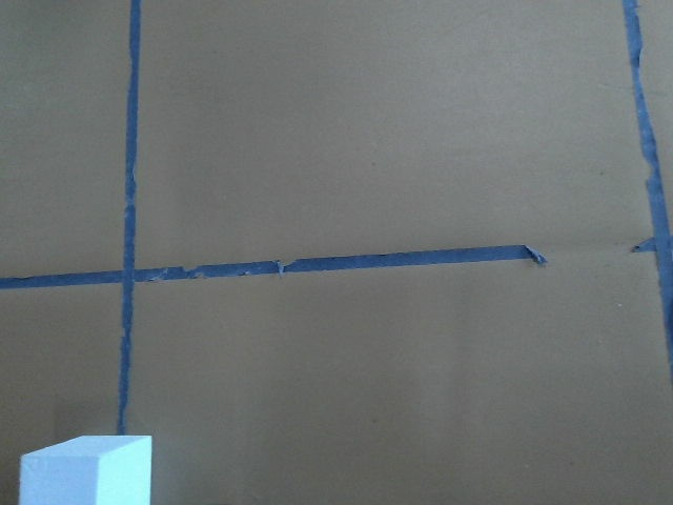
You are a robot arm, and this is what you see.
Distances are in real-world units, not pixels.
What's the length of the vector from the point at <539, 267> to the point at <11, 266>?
0.425 m
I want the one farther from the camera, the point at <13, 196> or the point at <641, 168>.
the point at <13, 196>
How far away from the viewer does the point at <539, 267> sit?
0.339 m
